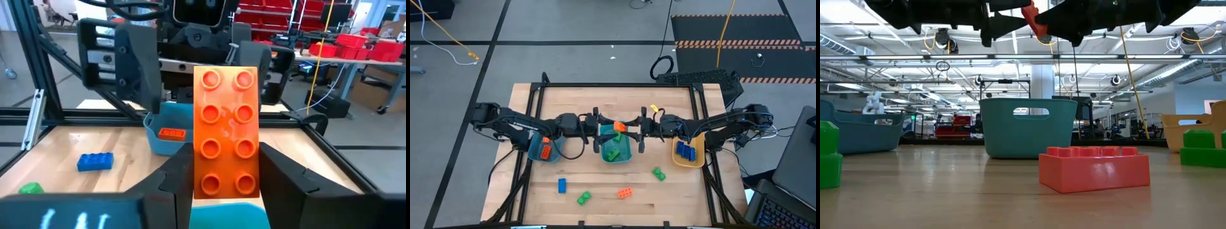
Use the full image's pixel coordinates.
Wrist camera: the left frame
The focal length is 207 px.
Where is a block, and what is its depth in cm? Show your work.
Pixel: (226, 129)
Opposite edges: (225, 67), (226, 198)
Apparent size = √((226 − 225)² + (198 − 67)²) = 131 px
Physical size ≈ 6.3 cm
Depth = focal length × physical size / apparent size = 207 × 6.3 / 131 = 10.0 cm
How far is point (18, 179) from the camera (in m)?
0.390
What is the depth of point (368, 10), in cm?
391.4
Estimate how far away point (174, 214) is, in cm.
6.1
